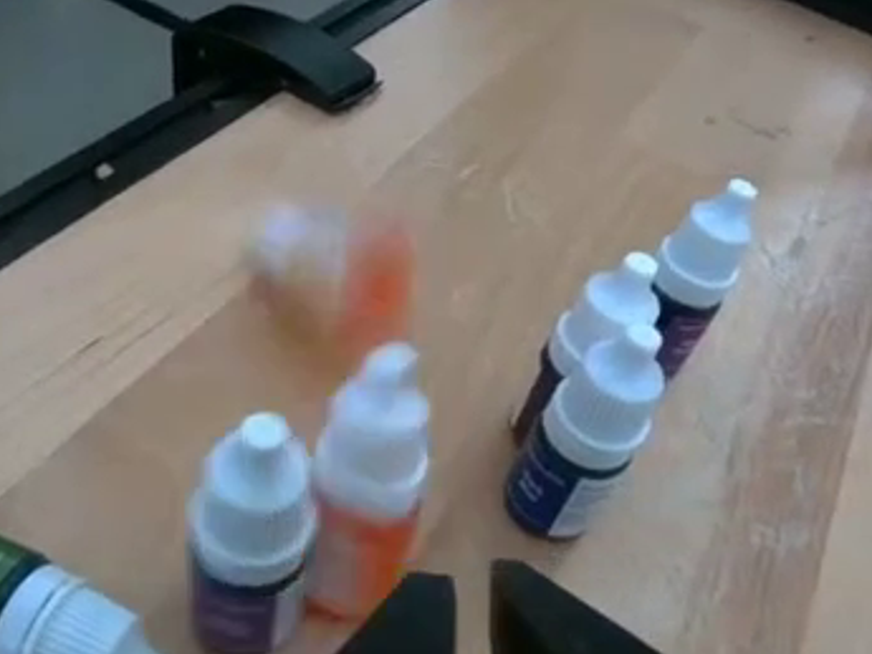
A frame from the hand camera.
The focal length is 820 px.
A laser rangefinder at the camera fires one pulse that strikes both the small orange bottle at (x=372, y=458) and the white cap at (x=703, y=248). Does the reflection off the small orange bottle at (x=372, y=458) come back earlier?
yes
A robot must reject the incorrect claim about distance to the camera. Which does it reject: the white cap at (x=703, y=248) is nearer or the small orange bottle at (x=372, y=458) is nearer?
the white cap is nearer
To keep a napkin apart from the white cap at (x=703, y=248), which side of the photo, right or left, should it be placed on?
left
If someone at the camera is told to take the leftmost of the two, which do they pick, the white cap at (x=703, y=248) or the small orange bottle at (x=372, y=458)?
the small orange bottle
